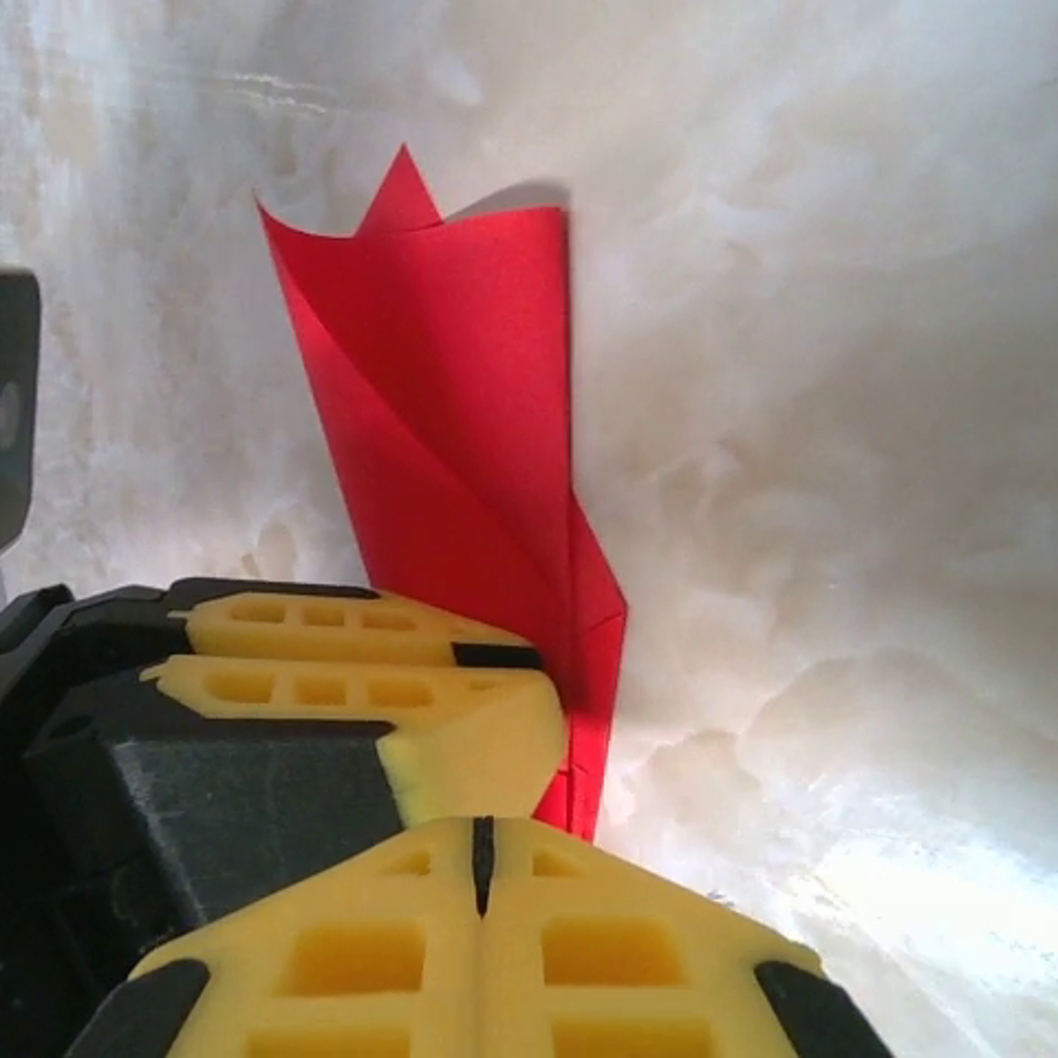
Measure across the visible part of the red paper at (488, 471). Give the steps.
True size ≈ 13.4 cm
Endpoints: (397, 160), (593, 828)
Apparent size = √((593 − 397)² + (828 − 160)²) = 696 px
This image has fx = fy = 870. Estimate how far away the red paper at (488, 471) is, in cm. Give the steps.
Depth = focal length × true size / apparent size = 870 × 13.4 / 696 = 16.8 cm
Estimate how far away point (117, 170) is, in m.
0.302
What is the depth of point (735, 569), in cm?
12.4
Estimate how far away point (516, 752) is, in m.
0.135
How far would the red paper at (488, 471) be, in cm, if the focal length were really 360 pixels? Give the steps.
Depth = focal length × true size / apparent size = 360 × 13.4 / 696 = 6.9 cm
